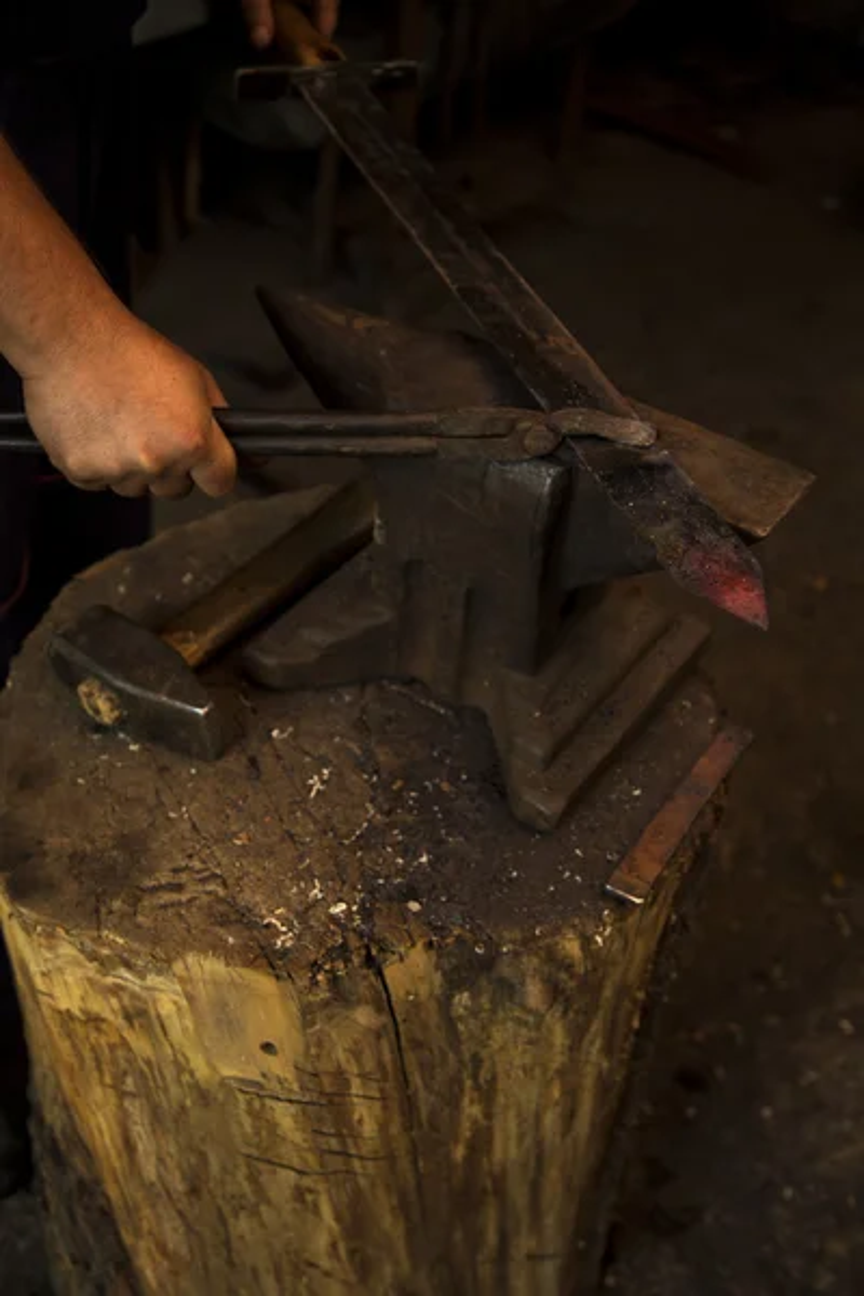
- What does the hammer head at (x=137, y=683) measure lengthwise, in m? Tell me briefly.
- The estimate for the length of the hammer head at (x=137, y=683) is 0.12 meters.
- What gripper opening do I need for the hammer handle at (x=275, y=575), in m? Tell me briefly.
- To grasp the hammer handle at (x=275, y=575), the gripper must open about 0.04 meters.
